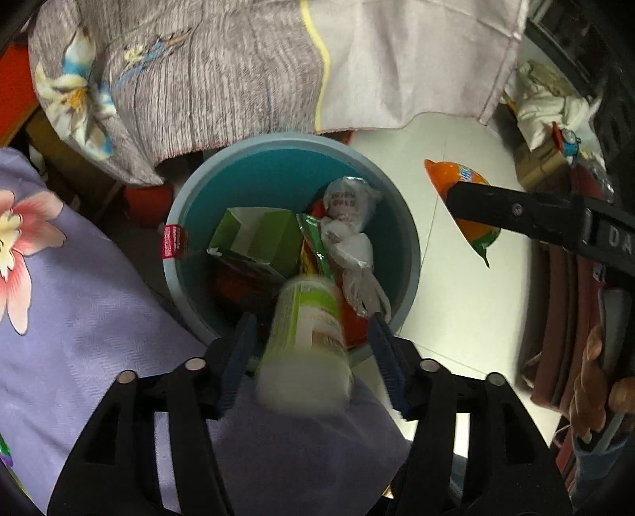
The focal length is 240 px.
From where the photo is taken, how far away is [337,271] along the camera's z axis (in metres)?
0.224

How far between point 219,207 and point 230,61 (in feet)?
0.580

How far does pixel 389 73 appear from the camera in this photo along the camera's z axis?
28.4 cm

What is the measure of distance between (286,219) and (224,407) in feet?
0.615

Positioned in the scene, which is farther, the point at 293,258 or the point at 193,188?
the point at 293,258

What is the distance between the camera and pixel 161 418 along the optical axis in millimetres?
88

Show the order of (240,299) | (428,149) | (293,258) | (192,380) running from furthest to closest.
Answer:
1. (428,149)
2. (240,299)
3. (293,258)
4. (192,380)

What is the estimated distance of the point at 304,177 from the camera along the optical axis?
0.890 ft

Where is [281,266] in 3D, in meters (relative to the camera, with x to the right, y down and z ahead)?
(-0.027, 0.008, 0.229)

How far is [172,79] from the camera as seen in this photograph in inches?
7.45

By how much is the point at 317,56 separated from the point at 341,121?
0.108 meters

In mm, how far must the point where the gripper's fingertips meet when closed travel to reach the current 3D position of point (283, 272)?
105

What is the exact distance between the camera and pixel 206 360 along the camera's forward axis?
0.078m

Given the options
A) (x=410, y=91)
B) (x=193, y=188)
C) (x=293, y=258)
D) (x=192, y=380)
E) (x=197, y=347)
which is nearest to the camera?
(x=192, y=380)

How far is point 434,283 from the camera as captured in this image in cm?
68.9

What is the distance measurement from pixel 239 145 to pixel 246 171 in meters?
0.033

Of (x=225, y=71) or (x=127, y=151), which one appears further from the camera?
(x=127, y=151)

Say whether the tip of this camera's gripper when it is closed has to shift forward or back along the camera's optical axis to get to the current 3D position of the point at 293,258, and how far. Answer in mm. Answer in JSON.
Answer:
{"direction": "forward", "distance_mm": 108}

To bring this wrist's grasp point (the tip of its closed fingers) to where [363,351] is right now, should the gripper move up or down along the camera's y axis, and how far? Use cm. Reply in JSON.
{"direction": "down", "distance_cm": 4.0}

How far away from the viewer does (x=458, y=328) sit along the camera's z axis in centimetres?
65.6

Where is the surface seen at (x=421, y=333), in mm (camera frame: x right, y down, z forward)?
(324, 220, 635)

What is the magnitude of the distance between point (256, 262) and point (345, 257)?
8.2 cm

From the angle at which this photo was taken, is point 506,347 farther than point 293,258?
Yes

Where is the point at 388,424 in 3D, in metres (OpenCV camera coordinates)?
(0.063, 0.134, 0.156)

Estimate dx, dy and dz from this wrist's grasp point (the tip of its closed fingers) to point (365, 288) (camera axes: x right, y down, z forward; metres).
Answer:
(0.045, -0.010, 0.066)

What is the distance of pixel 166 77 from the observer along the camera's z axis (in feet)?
0.614

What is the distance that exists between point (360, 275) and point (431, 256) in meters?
0.625
